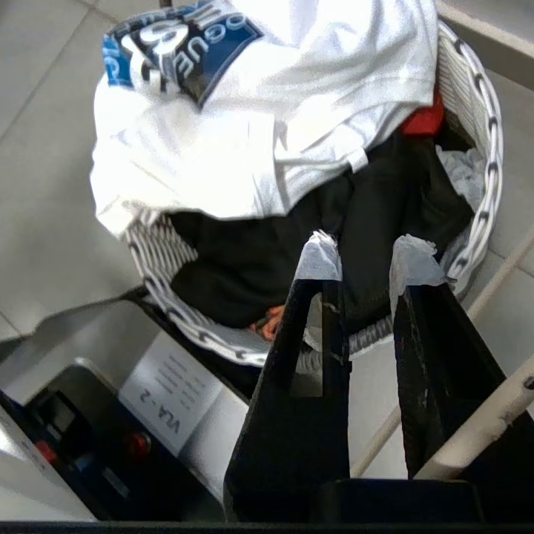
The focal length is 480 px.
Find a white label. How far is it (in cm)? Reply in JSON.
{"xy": [172, 400], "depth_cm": 52.3}
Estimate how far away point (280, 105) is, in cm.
38.7
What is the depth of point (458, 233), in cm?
39.8
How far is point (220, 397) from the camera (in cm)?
51.0
